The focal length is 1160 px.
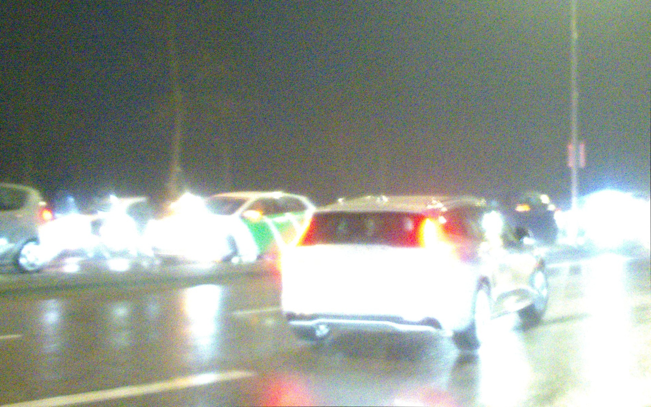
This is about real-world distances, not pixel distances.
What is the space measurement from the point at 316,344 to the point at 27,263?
985 cm

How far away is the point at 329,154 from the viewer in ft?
194

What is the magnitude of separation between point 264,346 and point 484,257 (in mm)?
2141

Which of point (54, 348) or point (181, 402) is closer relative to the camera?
point (181, 402)

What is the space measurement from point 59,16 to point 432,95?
20.3 m

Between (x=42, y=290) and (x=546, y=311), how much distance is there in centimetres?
693

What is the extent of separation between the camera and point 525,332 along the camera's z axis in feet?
41.0

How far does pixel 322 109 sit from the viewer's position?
5925 cm

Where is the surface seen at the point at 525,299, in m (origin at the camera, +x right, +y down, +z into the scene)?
(2.08, 1.03, 11.98)

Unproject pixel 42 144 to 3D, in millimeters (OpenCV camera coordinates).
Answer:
(-11502, -2249, 47665)

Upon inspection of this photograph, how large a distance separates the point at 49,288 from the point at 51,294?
0.47ft

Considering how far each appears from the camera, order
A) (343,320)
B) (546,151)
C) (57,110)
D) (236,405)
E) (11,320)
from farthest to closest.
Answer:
(546,151) → (57,110) → (11,320) → (343,320) → (236,405)

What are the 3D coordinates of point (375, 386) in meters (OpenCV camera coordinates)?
(0.41, 1.45, 9.06)

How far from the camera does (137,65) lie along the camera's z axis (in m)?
38.7

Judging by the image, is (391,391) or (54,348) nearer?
(391,391)

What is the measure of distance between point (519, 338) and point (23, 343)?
496 centimetres

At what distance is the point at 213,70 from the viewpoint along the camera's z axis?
39118 mm

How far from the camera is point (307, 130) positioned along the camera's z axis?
59.3m

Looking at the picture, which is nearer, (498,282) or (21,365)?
(21,365)

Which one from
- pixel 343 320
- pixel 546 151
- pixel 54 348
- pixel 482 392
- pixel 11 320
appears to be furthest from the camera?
pixel 546 151

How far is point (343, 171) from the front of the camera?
190 ft

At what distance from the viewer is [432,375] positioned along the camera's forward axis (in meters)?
9.50

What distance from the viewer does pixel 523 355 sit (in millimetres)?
10807
